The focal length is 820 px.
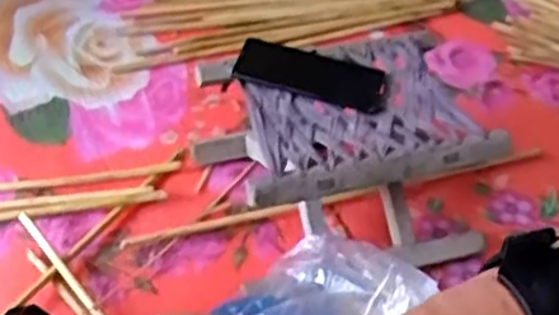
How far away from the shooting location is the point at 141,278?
897 millimetres

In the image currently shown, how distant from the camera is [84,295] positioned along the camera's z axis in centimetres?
87.2

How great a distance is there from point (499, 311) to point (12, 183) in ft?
2.56

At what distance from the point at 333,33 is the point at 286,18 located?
7.7 cm

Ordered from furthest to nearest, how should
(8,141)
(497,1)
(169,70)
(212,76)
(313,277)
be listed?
1. (497,1)
2. (169,70)
3. (8,141)
4. (212,76)
5. (313,277)

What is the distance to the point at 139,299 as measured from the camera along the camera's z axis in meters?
0.88

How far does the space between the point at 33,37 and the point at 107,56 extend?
10.6 cm

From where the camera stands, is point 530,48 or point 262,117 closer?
point 262,117

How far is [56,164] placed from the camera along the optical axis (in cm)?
101.5

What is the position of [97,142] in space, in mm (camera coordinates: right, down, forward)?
(-232, -19, 1049)

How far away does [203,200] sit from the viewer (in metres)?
1.00

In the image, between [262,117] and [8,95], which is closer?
[262,117]

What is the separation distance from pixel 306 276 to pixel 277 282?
0.120 ft

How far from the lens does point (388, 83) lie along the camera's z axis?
0.93 meters

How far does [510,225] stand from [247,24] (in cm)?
50.3

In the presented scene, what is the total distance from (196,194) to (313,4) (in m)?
0.45

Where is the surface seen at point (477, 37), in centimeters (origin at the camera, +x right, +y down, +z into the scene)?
(30.6, -18.6, 126.4)

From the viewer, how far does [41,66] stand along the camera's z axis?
1121 mm

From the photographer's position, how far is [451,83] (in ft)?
3.92

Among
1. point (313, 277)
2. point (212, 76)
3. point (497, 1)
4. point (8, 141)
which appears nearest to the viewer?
point (313, 277)

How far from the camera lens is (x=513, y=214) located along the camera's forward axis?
1.02 m

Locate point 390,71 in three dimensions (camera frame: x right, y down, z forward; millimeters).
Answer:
(127, -98, 937)

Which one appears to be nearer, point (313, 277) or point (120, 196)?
point (313, 277)
